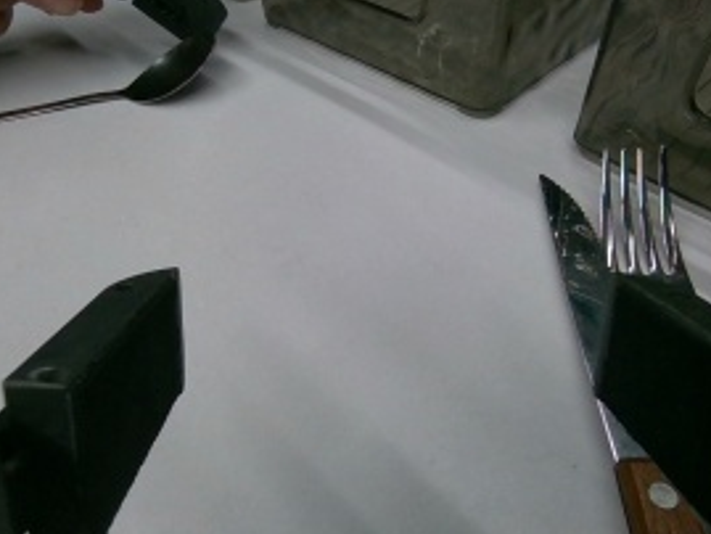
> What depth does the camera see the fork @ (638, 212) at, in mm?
Roughly 195 millimeters from the viewpoint.
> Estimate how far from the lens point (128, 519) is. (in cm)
Depth: 13.9 centimeters.
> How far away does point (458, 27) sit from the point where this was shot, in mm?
It's about 219 millimeters away.
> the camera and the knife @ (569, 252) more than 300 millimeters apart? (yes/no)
No
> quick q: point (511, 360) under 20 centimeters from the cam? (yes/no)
Yes
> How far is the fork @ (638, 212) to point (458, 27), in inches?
Around 3.7 inches, point to point.
